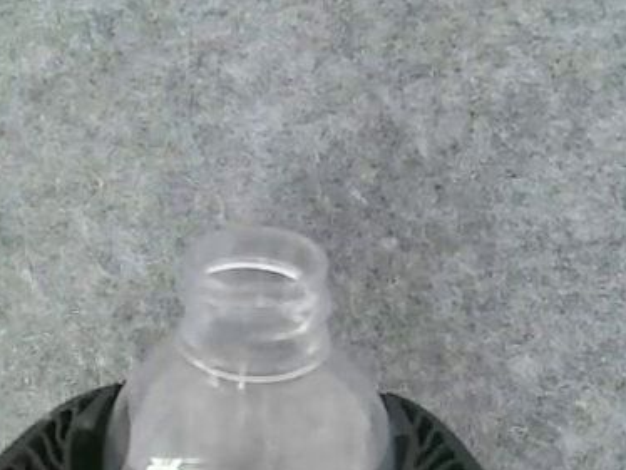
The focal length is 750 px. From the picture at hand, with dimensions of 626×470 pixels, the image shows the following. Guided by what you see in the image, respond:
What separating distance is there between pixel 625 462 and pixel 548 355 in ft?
0.12

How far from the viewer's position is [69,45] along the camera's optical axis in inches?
9.72

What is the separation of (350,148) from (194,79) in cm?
5.5

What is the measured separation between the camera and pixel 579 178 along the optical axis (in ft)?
0.81

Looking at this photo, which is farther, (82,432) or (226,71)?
(226,71)

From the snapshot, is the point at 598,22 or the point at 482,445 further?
the point at 598,22

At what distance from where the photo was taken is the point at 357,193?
240 mm

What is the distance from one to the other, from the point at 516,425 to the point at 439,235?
0.06 m

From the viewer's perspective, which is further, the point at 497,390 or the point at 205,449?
the point at 497,390

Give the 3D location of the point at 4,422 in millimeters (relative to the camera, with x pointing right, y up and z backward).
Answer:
(-90, -54, -209)

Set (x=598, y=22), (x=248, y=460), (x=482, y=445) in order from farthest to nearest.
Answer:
(x=598, y=22)
(x=482, y=445)
(x=248, y=460)

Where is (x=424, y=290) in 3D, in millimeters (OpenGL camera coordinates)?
(34, -17, -233)

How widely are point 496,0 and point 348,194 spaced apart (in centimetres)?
8.5

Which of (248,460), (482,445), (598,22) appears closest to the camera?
(248,460)

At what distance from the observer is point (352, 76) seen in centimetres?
25.2

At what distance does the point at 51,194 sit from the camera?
0.23 meters

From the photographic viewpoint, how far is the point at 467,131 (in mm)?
250

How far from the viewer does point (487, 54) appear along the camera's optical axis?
0.849ft

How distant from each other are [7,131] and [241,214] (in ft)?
0.26

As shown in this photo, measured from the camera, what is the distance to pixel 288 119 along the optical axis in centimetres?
24.6

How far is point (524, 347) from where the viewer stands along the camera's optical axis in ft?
0.76

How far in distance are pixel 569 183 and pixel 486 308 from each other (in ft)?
0.16

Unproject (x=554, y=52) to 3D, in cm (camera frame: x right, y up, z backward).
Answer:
(7.8, 5.9, -26.1)
